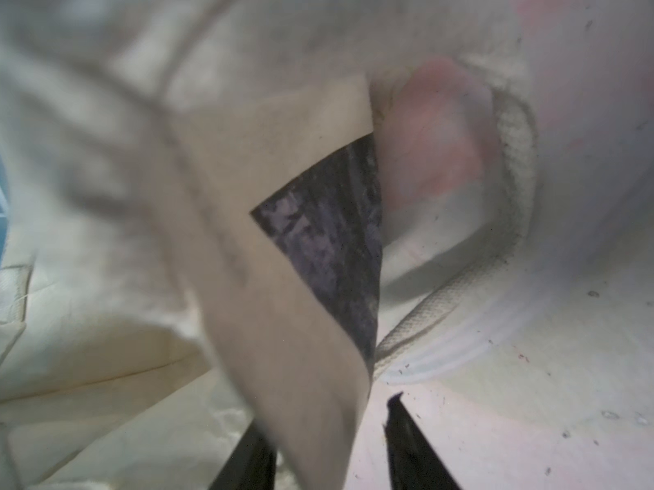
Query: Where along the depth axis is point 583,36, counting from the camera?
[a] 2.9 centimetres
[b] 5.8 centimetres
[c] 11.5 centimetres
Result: [c]
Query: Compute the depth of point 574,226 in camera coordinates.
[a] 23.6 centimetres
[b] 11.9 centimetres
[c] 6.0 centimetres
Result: [b]
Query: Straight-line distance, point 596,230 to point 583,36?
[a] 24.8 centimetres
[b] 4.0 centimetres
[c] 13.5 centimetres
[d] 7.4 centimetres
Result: [d]
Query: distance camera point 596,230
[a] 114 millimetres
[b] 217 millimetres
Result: [a]
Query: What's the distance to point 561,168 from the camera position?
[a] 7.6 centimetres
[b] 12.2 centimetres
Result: [b]
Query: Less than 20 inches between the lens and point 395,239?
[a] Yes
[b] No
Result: [a]
